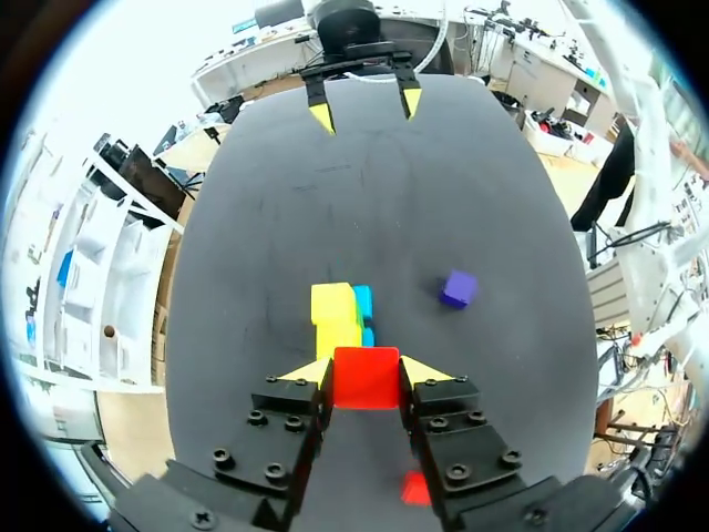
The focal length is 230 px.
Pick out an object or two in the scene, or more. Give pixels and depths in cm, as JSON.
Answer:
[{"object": "red cube", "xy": [366, 378], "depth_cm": 9.6}]

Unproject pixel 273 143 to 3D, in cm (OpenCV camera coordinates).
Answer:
(-18.4, -25.5, 39.1)

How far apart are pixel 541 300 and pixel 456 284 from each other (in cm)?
13.6

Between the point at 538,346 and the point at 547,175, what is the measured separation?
0.998 feet

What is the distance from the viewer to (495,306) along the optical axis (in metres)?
0.247

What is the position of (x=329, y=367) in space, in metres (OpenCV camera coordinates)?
(-0.015, 0.042, 0.094)

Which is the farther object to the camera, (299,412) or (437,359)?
(437,359)

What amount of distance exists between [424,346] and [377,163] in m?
0.272

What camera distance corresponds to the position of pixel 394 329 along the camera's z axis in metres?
0.253

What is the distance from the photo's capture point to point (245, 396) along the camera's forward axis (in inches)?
9.41

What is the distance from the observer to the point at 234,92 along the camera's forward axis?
76.02 inches

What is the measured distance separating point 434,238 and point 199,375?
38.2cm

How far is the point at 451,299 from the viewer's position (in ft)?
0.772

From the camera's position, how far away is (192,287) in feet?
0.988

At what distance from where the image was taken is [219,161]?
0.402m

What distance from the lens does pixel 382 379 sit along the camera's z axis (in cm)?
9.6

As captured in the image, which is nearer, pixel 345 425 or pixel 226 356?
pixel 345 425

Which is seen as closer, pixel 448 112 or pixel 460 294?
pixel 460 294
